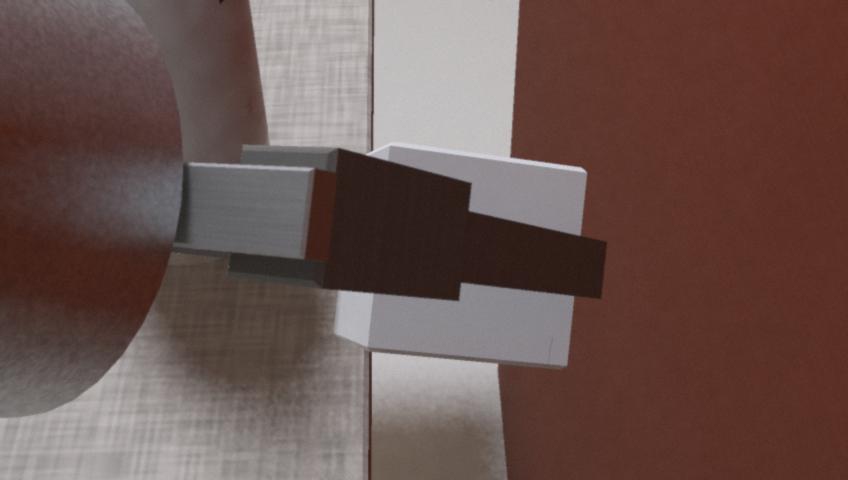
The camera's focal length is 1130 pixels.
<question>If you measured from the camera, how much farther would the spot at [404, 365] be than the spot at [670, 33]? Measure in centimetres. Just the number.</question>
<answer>90.2</answer>
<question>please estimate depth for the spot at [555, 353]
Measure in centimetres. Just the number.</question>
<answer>27.1</answer>
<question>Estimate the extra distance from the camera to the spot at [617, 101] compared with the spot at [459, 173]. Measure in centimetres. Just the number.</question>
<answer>24.4</answer>
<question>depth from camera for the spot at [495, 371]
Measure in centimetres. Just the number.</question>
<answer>129.8</answer>
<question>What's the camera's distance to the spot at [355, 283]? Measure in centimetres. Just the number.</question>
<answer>16.2</answer>
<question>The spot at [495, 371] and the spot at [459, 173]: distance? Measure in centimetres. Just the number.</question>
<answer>104.9</answer>
